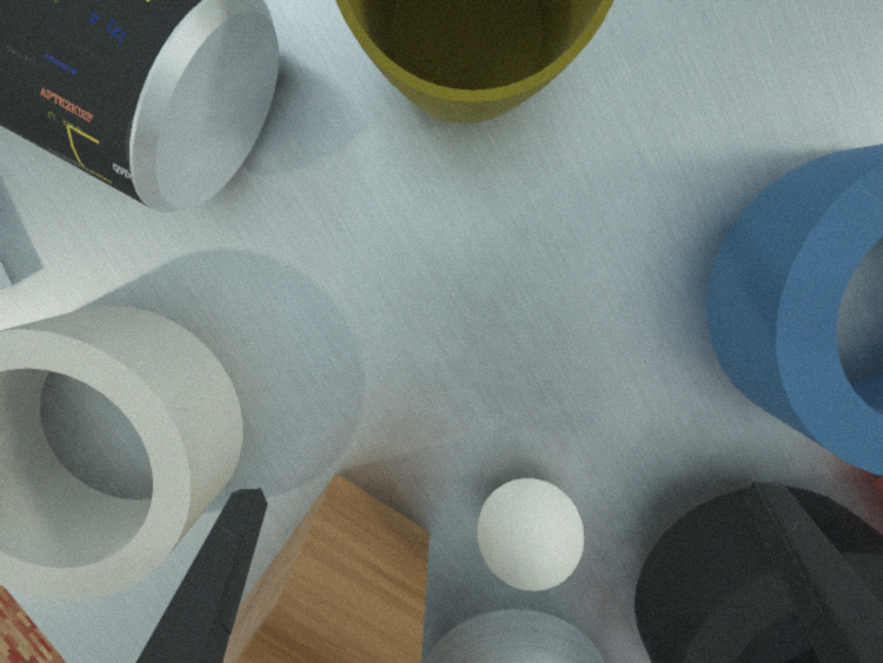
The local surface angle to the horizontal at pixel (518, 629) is 88 degrees.
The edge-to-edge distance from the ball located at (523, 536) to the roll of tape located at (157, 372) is 11 cm.
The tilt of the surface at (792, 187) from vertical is 0 degrees.
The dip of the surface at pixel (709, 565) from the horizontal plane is 90 degrees.
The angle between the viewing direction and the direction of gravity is 12 degrees.
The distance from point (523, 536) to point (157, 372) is 14 cm.
